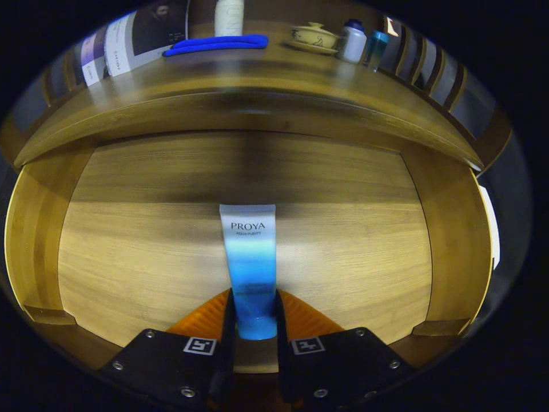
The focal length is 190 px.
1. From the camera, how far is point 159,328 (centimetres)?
About 10.7 cm.
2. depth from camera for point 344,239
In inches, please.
About 6.7 in.
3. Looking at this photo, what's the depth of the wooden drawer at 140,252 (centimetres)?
About 13.4 cm.
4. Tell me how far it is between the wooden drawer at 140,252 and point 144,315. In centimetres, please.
About 7.1 cm.
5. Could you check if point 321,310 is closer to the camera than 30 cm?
Yep.
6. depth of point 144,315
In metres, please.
About 0.109 m.
